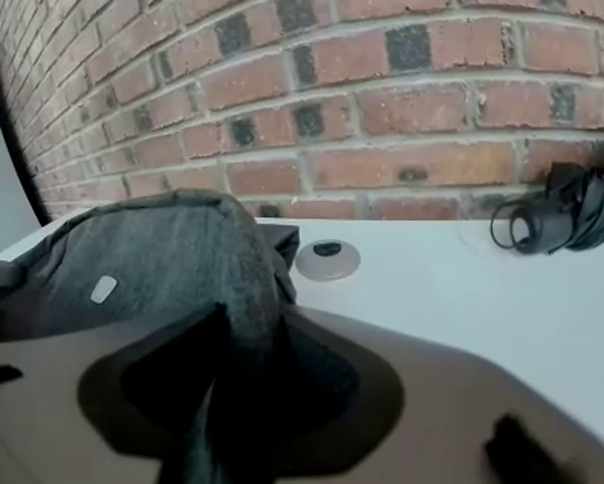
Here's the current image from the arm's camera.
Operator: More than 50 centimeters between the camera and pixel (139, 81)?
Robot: No
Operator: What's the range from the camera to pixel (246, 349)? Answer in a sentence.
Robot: Its depth is about 10.2 centimeters.
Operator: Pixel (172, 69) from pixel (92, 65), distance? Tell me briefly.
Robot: ~20.6 centimeters
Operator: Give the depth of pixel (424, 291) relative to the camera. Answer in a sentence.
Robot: The camera is 18.0 centimeters from pixel (424, 291).
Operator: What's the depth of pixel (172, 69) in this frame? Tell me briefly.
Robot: Estimated at 21.5 centimeters.
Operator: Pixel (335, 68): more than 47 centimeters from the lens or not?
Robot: No
